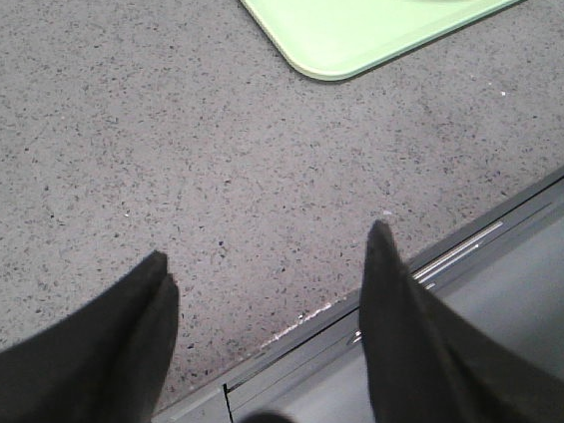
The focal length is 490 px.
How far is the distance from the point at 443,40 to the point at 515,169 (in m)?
0.12

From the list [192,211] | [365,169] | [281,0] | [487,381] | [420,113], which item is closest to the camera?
[487,381]

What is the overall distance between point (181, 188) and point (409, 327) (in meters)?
0.23

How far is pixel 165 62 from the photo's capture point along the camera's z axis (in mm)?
347

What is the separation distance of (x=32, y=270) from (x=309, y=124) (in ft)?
0.62

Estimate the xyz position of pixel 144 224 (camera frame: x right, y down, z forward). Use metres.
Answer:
(-0.081, 0.008, 0.291)

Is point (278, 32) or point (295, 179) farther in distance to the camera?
point (278, 32)

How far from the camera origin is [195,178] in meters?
0.31

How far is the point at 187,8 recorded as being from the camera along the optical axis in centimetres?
37.2

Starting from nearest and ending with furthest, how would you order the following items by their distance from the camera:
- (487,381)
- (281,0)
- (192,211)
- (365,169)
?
(487,381), (192,211), (365,169), (281,0)

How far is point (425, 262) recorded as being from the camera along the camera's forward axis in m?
0.31

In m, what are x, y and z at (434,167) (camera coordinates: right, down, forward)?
(0.101, -0.029, 0.322)

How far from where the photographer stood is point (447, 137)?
0.33 m

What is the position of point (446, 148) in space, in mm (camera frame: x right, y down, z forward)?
(111, -43, 330)

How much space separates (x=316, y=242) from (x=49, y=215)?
15.8cm

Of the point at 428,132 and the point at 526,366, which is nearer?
the point at 526,366

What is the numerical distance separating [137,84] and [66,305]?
6.13 inches

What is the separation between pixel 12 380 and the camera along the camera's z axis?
0.07 m

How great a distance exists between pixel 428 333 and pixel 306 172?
9.20 inches

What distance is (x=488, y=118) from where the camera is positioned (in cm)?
34.3

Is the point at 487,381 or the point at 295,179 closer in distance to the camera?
the point at 487,381

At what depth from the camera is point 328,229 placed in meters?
0.30

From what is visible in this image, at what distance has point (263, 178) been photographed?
31.1 cm
